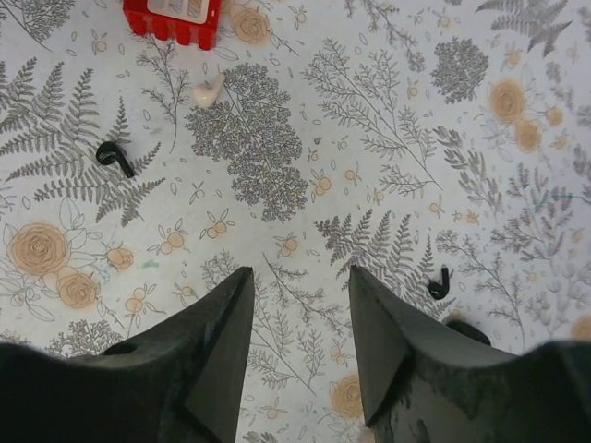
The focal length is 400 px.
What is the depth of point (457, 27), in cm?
36.6
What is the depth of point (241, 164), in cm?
32.8
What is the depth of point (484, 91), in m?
0.377
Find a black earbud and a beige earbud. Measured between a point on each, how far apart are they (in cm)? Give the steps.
Black earbud: at (110, 154), depth: about 29.5 cm
Beige earbud: at (205, 94), depth: about 31.6 cm
Difference across the image: about 8.3 cm
Depth difference = 31.6 - 29.5 = 2.1 cm
Straight-line distance = sqrt(difference across the image^2 + depth difference^2) = sqrt(8.3^2 + 2.1^2) = 8.6 cm
